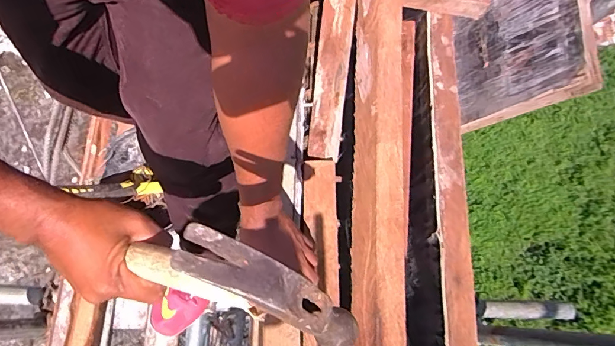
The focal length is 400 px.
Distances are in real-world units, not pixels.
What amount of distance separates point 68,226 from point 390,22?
1.848ft

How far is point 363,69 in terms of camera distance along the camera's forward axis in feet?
2.17

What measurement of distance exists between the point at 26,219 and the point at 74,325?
2.333 ft

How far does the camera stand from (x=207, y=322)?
950 millimetres

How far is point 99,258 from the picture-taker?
31.7 centimetres

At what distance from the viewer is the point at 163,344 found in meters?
0.93

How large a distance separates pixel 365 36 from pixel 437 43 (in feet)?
0.61

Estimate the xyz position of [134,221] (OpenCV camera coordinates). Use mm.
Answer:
(-152, 43, 342)

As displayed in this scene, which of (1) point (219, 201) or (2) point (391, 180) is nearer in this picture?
(2) point (391, 180)

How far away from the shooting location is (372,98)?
623 mm

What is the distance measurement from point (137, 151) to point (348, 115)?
54.9cm

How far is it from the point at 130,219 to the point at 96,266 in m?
0.05

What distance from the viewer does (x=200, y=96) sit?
50.7cm

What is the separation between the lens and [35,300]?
3.175 ft

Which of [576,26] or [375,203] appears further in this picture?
[576,26]

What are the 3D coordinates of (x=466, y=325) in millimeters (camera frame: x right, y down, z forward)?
(242, 234, 626)

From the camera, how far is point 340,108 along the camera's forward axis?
0.73m

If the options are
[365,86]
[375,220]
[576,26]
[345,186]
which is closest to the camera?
[375,220]

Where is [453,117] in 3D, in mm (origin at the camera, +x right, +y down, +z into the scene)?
(258, -98, 735)

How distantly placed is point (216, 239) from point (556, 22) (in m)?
1.02

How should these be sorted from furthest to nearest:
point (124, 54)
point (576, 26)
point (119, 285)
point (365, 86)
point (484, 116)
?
point (484, 116) > point (576, 26) > point (365, 86) > point (124, 54) > point (119, 285)

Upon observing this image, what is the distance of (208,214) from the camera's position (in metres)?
0.71

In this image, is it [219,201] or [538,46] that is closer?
[219,201]
